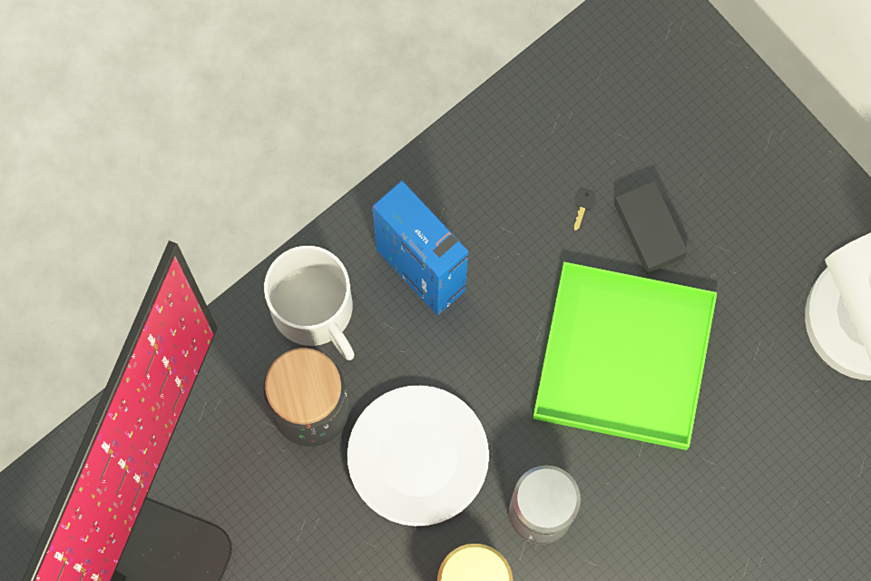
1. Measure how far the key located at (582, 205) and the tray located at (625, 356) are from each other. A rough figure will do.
17 cm
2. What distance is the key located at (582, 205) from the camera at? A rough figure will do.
227 cm
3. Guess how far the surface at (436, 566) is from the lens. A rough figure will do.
219 cm
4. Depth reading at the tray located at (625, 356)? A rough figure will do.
224 cm
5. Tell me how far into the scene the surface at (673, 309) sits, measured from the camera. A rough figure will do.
225 cm
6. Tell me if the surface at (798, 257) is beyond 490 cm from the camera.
nope
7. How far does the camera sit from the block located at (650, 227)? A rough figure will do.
225 cm
